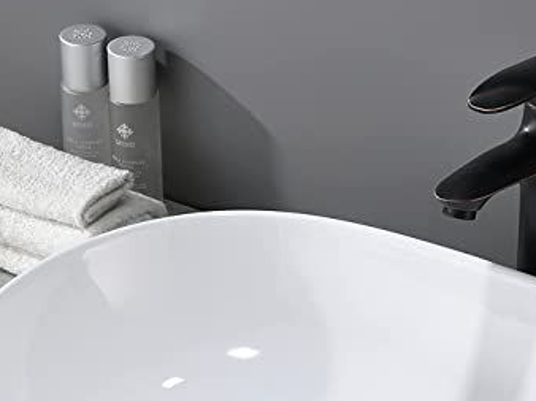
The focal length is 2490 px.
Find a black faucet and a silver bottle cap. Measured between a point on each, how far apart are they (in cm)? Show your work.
Black faucet: pixel (530, 160), depth ≈ 185.3 cm
Silver bottle cap: pixel (83, 57), depth ≈ 216.1 cm
Gap across the image ≈ 38.4 cm
Depth gap = 216.1 − 185.3 = 30.8 cm
Distance = √(gap across the image² + depth gap²) = √(38.4² + 30.8²) = 49.2 cm
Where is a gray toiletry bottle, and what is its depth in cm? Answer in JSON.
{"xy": [135, 113], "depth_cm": 216.3}
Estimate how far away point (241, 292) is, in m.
1.998
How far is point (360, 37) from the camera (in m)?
2.075
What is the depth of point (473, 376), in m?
1.926
